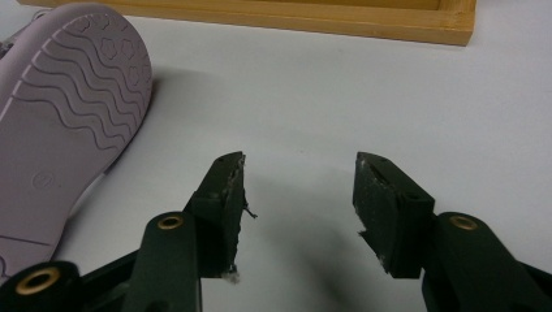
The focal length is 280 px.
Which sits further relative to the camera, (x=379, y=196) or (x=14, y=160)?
(x=14, y=160)

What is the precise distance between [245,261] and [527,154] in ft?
0.438

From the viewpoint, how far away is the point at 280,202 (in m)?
0.133

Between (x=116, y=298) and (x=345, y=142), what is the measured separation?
11.7cm

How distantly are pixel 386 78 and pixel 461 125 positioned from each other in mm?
49

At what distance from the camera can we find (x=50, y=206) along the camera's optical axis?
0.409 feet

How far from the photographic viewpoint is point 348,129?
15.0 centimetres

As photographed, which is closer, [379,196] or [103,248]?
[379,196]

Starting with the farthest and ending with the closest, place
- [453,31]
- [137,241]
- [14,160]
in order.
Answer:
[453,31], [137,241], [14,160]

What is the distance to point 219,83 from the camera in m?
0.189

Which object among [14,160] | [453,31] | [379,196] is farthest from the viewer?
[453,31]

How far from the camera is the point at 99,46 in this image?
14.0 cm

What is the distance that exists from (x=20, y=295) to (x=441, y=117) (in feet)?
0.544

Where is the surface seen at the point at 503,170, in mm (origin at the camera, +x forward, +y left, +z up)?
(123, -100, -7)

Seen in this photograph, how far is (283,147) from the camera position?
0.494 feet

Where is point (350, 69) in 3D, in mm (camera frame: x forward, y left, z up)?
(175, -47, 53)

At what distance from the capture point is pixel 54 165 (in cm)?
12.3

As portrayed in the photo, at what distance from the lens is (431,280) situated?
0.215ft

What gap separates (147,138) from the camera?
0.172 m

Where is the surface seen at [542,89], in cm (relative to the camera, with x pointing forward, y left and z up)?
(14.3, -13.5, 3.4)

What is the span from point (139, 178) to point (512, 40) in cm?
22.8

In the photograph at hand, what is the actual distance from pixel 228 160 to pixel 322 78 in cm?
10.4

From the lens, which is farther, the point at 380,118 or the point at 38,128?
the point at 380,118
